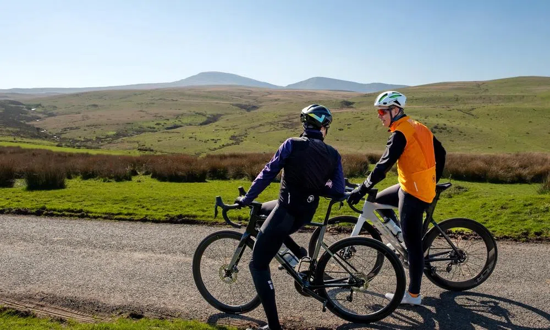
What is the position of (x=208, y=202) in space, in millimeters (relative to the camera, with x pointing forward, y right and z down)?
(11992, -2052, 1157)

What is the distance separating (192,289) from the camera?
577cm

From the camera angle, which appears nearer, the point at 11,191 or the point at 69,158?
the point at 11,191

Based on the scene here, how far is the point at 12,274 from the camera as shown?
6363mm

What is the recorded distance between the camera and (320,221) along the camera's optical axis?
32.0 ft

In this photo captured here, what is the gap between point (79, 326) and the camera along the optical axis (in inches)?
187

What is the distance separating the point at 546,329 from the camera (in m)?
4.58

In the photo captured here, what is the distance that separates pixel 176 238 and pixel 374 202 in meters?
4.62

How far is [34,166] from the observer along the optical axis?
16.8 meters

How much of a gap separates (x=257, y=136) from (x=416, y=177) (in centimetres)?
6712

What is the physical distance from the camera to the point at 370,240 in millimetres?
4586

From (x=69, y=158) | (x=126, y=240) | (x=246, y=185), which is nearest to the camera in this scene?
(x=126, y=240)

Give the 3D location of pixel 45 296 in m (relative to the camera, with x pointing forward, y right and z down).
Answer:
(5.63, -3.30, 1.89)

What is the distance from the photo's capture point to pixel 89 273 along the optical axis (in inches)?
252

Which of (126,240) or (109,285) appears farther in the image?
(126,240)

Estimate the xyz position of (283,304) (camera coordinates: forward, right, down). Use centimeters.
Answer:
(523, 11, 187)

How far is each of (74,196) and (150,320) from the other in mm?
9627

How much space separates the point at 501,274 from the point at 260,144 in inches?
2119

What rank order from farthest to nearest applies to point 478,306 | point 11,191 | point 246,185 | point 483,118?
point 483,118, point 246,185, point 11,191, point 478,306

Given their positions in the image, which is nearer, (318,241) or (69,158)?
(318,241)

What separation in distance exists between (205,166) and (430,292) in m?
17.4

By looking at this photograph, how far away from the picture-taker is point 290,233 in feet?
14.4

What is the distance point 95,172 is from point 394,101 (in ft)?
65.3
